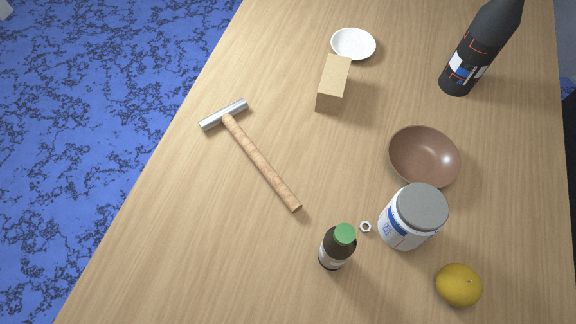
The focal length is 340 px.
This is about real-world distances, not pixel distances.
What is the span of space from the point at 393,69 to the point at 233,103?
391mm

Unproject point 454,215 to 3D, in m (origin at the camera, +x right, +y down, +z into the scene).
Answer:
(0.315, 0.100, 0.642)

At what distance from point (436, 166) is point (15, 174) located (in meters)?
1.550

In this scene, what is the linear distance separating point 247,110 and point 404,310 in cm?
49.5

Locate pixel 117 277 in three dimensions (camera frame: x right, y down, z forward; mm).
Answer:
(-290, 197, 579)

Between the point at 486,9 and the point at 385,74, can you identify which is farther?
the point at 385,74

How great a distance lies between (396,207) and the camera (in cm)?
52.9

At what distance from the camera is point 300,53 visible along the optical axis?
2.731 ft

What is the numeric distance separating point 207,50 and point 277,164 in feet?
4.019

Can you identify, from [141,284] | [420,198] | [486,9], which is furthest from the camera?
[486,9]

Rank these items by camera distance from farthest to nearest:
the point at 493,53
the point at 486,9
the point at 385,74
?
1. the point at 385,74
2. the point at 493,53
3. the point at 486,9

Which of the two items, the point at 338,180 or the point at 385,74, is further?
the point at 385,74

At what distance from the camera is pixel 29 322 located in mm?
1113

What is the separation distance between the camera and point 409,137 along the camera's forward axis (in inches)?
27.71

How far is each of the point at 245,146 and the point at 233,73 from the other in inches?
8.60

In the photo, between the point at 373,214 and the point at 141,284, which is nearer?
the point at 141,284

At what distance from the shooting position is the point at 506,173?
0.686m

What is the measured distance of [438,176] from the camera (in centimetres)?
67.0

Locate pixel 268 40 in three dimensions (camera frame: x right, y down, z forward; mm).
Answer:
(-49, -304, 851)

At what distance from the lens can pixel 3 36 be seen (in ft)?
5.659

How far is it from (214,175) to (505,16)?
1.986 feet

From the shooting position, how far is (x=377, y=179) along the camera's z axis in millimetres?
675

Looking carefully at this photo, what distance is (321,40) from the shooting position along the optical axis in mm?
856
